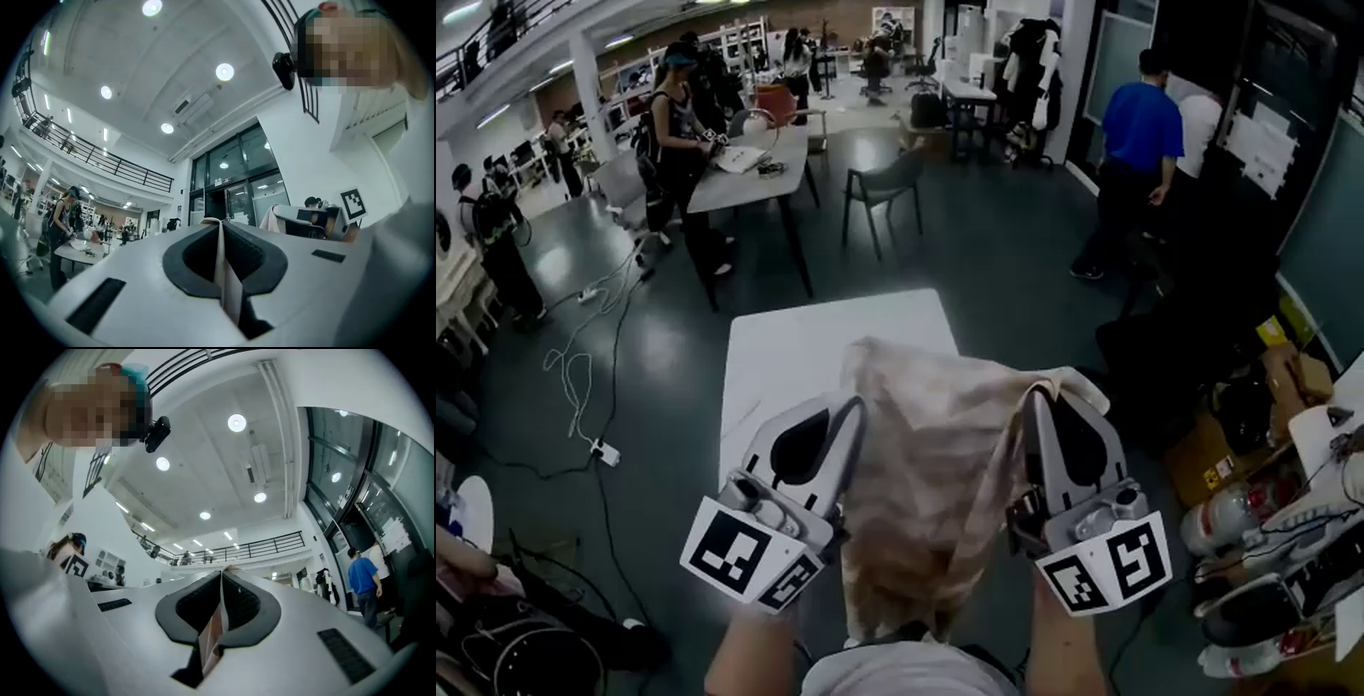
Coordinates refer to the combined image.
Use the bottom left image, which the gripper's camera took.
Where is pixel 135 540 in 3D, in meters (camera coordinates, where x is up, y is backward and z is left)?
(-0.671, -3.083, 3.218)

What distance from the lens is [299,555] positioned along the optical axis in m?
3.554

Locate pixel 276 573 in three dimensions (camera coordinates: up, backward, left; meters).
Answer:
(-2.939, -5.094, -3.085)

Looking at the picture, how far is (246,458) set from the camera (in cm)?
337.4

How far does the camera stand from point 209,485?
4958mm

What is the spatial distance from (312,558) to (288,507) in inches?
100.34

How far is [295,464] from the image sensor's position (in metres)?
2.875

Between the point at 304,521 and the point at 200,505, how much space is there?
17.662ft

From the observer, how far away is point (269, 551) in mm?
4429

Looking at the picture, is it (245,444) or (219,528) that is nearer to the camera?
(245,444)

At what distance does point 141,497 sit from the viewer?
5.419 m

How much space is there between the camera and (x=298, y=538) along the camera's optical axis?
13.555ft

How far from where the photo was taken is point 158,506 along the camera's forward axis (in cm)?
604.1

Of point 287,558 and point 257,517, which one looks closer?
point 287,558

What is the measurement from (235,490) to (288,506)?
2.764 meters

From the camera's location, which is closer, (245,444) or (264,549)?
(245,444)

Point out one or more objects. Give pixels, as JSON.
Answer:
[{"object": "cloth", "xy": [211, 634]}]

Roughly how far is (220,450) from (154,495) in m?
4.430
